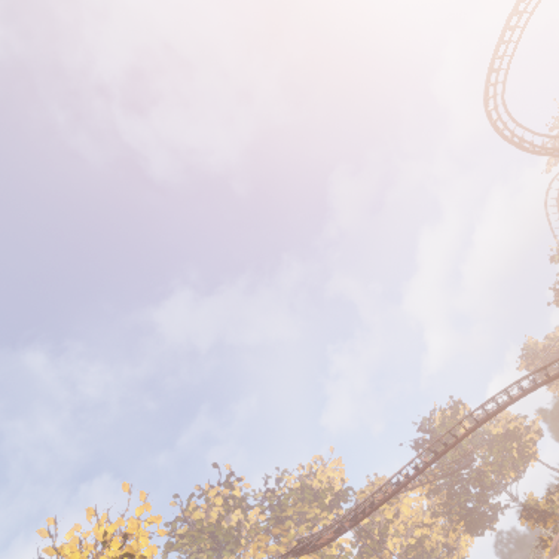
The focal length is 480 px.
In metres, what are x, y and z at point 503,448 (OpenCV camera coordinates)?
(26.43, 20.46, 56.01)

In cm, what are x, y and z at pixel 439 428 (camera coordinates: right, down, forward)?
(2017, 1944, 5986)

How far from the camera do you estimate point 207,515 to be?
6004 cm

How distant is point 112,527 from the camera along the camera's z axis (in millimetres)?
18644

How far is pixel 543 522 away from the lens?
36832 mm

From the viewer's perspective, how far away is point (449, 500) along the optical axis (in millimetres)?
57916

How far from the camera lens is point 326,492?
61521 mm

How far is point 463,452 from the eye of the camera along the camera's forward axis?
188 ft

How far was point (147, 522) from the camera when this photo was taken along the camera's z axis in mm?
19870

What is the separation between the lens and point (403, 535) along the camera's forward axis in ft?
210

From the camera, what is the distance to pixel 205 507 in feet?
205
